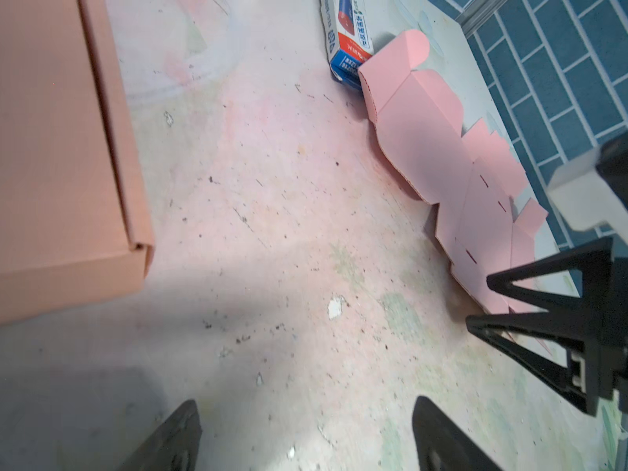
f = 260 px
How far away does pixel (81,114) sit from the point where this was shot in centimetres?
8.4 centimeters

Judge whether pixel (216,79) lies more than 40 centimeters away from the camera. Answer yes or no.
no

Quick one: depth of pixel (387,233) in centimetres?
22.1 centimeters

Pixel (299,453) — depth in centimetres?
12.3 centimeters

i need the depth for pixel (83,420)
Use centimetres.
8.6 centimeters

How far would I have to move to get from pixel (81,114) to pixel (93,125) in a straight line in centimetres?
0.4 centimeters

